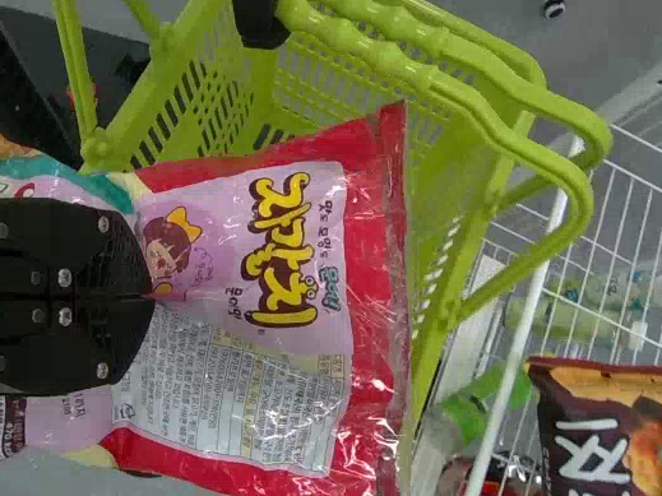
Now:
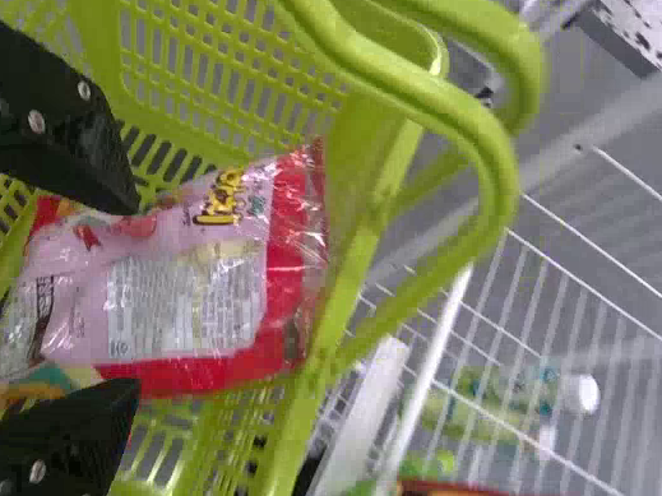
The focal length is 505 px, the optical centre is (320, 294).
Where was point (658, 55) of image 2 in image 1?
out of view
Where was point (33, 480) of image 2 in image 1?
on the gripper
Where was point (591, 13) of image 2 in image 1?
out of view
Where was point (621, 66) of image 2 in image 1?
out of view
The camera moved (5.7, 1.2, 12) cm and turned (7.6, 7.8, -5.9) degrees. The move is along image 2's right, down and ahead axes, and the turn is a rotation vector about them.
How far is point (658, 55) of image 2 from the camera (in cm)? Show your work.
Same point in image 1: out of view, so can't triangulate
Depth by eye ≈ 165.0 cm
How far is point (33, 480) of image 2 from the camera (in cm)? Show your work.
Same point in image 1: it moves with the camera, so can't triangulate
Depth by eye ≈ 12.0 cm
